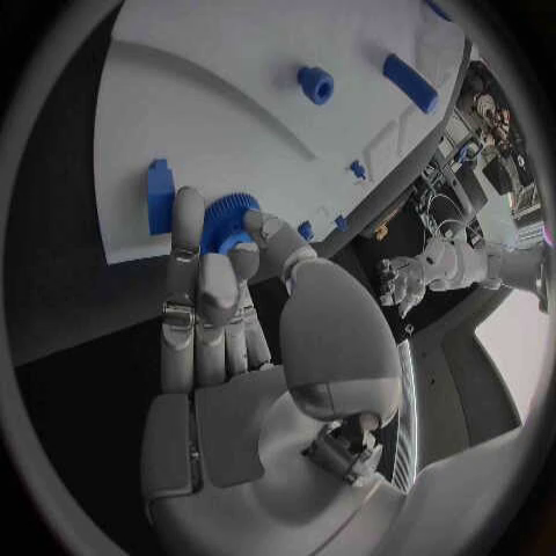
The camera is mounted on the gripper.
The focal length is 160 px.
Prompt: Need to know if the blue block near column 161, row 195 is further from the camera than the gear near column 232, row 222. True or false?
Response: False.

